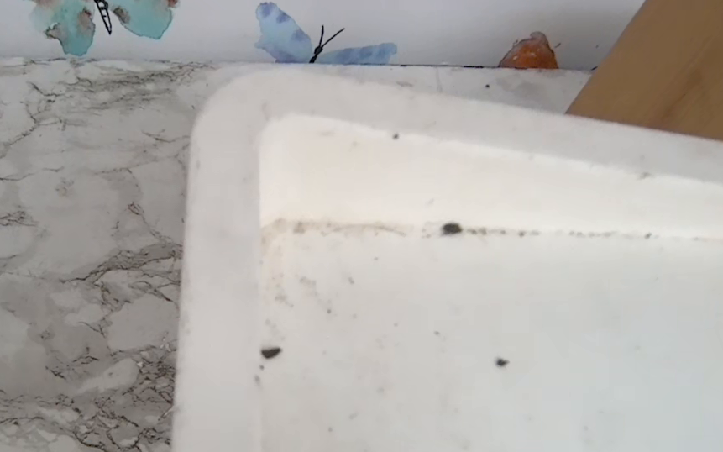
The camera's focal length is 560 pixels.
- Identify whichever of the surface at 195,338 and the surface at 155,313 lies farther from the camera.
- the surface at 155,313
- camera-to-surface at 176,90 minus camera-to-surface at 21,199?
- 10 centimeters
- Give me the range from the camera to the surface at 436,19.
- 55 centimeters
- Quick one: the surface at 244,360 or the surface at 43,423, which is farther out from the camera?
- the surface at 43,423
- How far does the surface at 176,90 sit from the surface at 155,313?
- 21 centimeters
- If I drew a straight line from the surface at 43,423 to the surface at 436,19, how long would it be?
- 45 centimeters
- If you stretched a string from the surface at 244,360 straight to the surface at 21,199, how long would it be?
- 39 centimeters
